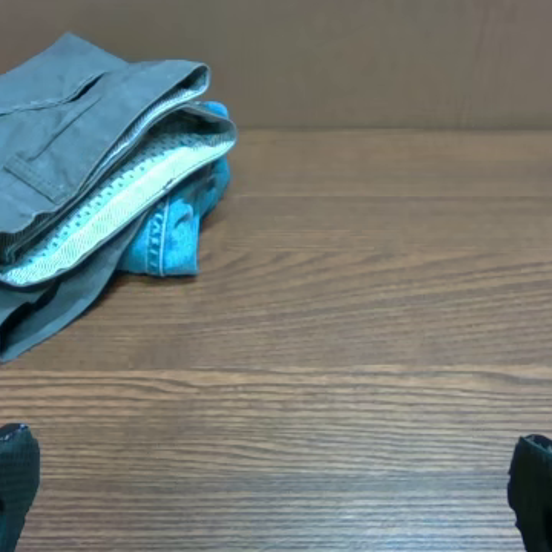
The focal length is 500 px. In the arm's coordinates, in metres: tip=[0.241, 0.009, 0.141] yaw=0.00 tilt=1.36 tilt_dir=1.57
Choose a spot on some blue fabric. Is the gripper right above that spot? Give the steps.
Blue fabric: at (161, 252)
Spot straight below the gripper: below the image
Gap right in the image ≈ -0.083 m
Gap up in the image ≈ 0.242 m
Image right, in the arm's axes = (cos(yaw), sin(yaw)) = (cos(0.00), sin(0.00)) = (1.000, 0.000)
Image up, in the arm's axes = (-sin(yaw), cos(yaw)) = (0.000, 1.000)
Move = gap right * image right + gap up * image up = -0.083 * (1.000, 0.000) + 0.242 * (0.000, 1.000) = (-0.083, 0.242) m
Goal = tip + move = (0.241, 0.009) + (-0.083, 0.242) = (0.158, 0.251) m
Length of the move = sqrt((-0.083)^2 + 0.242^2) = 0.256 m
Lined up (within 0.02 m)? 0.256 >= 0.02, so no
